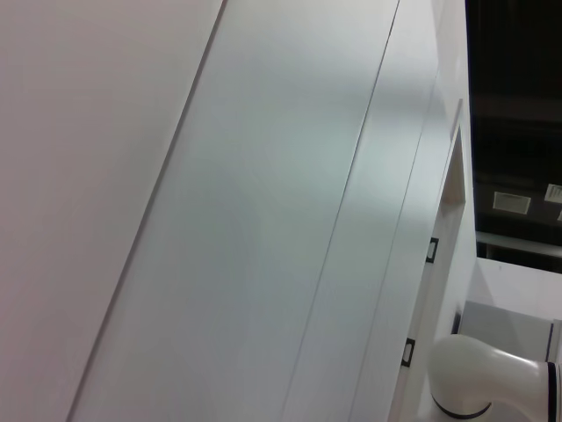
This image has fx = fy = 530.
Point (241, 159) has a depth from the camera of 46.6 cm.
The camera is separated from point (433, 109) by 128.0 cm.
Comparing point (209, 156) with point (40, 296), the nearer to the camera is point (40, 296).
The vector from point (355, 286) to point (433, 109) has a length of 58.1 cm.
